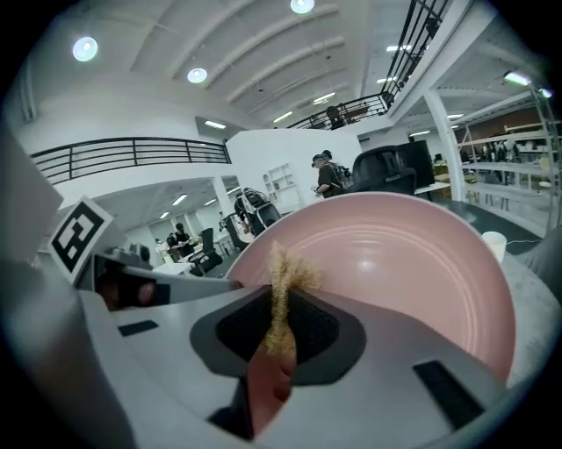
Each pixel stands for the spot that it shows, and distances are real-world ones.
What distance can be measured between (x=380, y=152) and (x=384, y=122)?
4.913 metres

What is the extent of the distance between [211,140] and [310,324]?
5.452 meters

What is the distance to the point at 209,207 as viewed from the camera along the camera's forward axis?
523.7cm

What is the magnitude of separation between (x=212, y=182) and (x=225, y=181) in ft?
2.434

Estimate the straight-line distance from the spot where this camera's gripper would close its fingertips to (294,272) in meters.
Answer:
0.020

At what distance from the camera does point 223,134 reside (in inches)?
174.14

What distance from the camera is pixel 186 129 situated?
2953 millimetres

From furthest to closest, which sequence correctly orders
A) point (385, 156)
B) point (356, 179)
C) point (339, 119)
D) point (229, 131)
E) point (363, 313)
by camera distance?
1. point (229, 131)
2. point (339, 119)
3. point (356, 179)
4. point (385, 156)
5. point (363, 313)

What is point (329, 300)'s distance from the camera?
0.241 ft

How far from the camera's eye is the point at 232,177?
13.778 ft

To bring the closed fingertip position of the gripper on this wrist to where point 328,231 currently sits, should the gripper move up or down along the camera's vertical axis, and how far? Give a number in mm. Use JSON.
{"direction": "up", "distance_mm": 41}

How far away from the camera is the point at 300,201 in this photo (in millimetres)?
3628

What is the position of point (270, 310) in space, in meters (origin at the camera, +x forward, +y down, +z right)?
(0.096, 0.074, -0.009)

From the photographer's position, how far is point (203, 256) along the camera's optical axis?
183.6cm

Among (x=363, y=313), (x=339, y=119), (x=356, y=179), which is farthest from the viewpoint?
(x=339, y=119)

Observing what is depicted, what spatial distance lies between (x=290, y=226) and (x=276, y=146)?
3.872m

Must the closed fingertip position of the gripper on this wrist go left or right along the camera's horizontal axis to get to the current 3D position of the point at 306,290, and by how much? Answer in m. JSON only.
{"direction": "right", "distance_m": 0.026}

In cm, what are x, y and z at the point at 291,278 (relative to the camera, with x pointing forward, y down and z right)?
(10.5, 4.9, 0.9)

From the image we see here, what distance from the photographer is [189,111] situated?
2929 mm

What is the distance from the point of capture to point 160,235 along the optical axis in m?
4.624

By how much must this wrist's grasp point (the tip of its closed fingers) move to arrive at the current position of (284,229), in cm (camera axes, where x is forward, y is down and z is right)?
(3.0, -4.3, 1.0)

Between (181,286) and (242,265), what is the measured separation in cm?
6.1

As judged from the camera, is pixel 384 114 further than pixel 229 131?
No

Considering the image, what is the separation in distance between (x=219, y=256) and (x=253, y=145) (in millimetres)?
3266

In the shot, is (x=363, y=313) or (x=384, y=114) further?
(x=384, y=114)

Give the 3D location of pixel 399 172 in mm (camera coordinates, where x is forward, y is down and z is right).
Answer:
(503, -237, 581)

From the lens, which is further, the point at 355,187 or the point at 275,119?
the point at 275,119
